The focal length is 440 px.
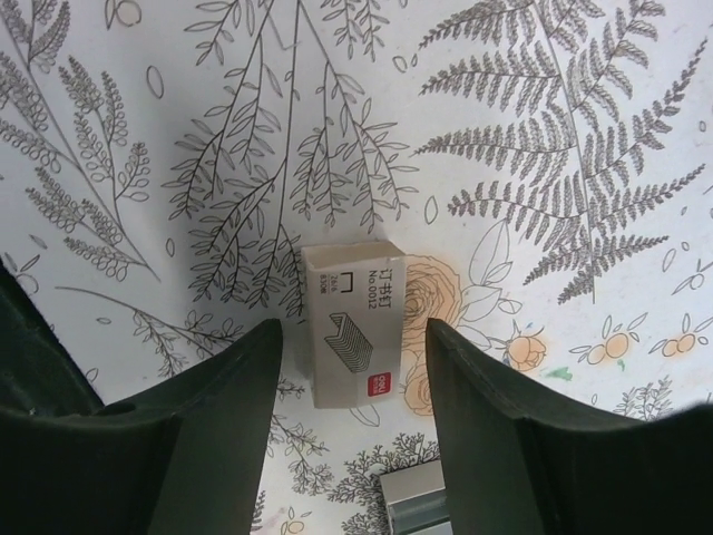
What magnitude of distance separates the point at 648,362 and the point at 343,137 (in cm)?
17.1

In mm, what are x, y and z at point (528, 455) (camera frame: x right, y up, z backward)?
(24, -25, -61)

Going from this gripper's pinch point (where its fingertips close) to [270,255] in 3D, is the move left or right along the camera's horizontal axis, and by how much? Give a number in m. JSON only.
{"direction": "left", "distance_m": 0.027}

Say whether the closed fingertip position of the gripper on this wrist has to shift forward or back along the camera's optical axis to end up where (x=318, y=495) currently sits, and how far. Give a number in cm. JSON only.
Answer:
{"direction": "forward", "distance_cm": 4.0}

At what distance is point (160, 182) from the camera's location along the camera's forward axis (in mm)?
127

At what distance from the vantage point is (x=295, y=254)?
144 millimetres

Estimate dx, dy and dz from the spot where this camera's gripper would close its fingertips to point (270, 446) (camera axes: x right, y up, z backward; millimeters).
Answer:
(-33, -50, -24)

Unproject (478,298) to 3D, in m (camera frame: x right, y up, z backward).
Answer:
(0.046, -0.010, -0.164)

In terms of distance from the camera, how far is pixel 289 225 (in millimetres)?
140

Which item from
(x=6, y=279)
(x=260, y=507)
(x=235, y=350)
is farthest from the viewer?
(x=260, y=507)

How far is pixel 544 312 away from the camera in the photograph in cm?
17.3

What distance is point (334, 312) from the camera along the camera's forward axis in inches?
5.36

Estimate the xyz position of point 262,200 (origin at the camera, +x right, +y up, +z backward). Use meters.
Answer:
(-0.029, 0.022, -0.135)

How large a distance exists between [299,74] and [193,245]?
0.198 ft

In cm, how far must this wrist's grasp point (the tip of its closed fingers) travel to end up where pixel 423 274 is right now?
3.2

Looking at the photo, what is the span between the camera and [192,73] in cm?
11.8

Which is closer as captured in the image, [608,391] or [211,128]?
[211,128]

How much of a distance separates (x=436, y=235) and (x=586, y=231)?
0.06 metres

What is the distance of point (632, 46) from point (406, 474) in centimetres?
18.3

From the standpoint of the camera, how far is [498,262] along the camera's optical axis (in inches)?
6.30

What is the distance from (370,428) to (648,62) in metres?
0.16

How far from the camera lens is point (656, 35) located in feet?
0.45

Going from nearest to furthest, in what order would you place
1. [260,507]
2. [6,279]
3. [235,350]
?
[235,350] < [6,279] < [260,507]

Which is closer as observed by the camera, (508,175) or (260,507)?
(508,175)

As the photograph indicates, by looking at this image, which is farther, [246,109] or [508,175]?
[508,175]

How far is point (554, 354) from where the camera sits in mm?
183

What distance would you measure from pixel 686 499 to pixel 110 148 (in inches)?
5.49
